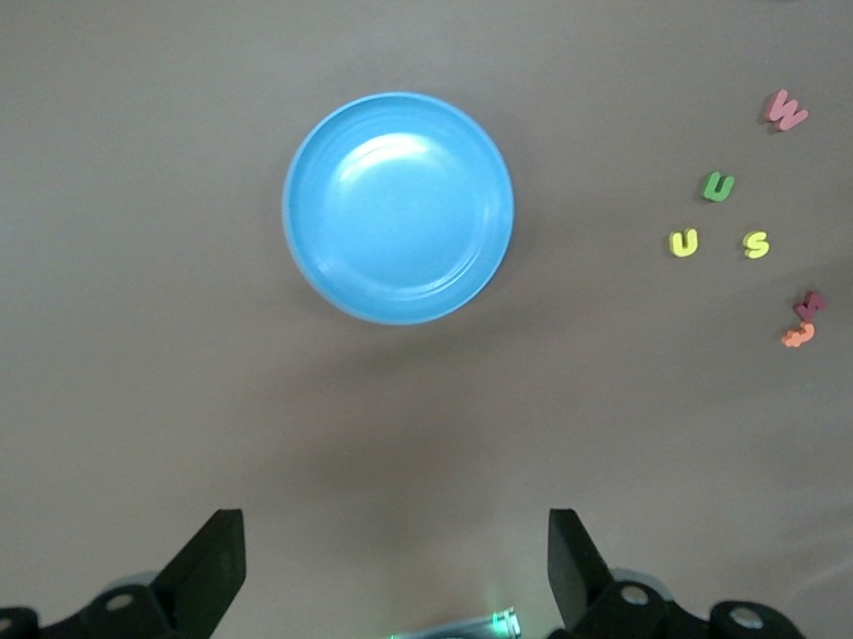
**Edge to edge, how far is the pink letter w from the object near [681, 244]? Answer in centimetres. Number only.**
10.9

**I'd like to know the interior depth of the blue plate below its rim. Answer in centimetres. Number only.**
2.0

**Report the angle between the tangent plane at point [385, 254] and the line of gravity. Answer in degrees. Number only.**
89

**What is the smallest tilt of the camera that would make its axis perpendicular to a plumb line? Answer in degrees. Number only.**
72

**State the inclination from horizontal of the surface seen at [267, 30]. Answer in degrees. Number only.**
0

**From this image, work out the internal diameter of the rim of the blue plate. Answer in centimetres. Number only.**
18.9

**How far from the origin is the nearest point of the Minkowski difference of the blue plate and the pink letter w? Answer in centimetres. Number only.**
23.5

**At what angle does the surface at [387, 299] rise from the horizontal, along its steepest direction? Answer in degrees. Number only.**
24

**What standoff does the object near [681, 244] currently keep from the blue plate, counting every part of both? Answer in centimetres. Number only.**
15.8

